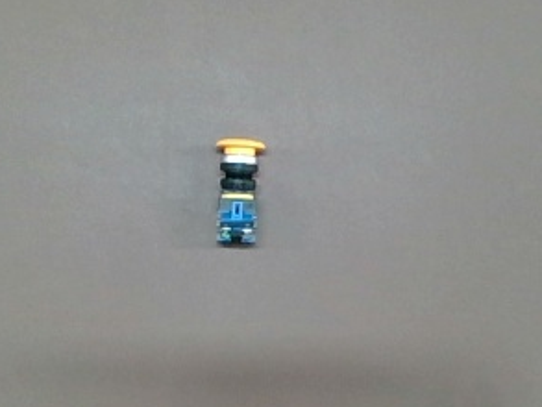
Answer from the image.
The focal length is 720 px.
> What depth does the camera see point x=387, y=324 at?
584 millimetres.
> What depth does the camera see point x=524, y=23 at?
597 millimetres.
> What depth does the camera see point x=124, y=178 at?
577 millimetres.
